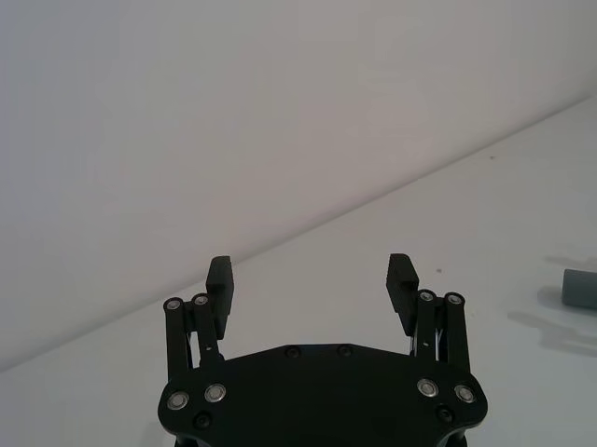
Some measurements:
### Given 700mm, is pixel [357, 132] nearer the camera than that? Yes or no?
Yes

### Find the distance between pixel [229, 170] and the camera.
395mm

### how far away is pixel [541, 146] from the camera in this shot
553mm

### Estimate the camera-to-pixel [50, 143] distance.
301mm

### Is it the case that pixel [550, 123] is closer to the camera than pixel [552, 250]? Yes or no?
No

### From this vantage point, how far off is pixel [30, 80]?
278mm

